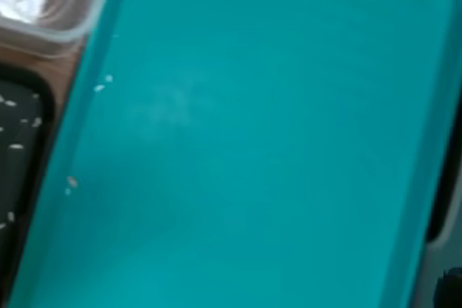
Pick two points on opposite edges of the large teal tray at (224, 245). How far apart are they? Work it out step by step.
Real size ≈ 30.4 cm
Opposite edges: (70, 97), (431, 197)
Apparent size = √((431 - 70)² + (197 - 97)²) = 375 px
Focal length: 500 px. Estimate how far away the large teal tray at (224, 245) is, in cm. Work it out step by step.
Depth = focal length × real size / apparent size = 500 × 30.4 / 375 = 40.5 cm
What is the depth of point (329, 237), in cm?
40.9
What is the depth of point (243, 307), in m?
0.39
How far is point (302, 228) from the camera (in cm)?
40.3
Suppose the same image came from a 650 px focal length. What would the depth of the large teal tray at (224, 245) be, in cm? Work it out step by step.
Depth = focal length × real size / apparent size = 650 × 30.4 / 375 = 52.7 cm
